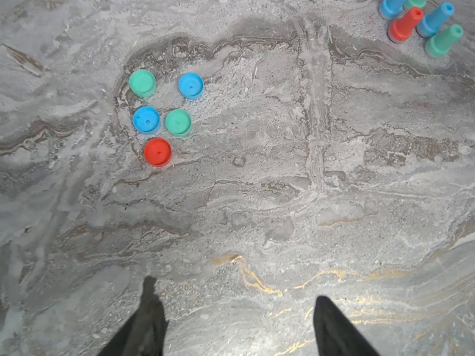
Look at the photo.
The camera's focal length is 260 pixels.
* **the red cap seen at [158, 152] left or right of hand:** left
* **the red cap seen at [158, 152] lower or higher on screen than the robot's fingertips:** higher
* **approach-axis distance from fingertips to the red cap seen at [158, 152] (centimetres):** 17
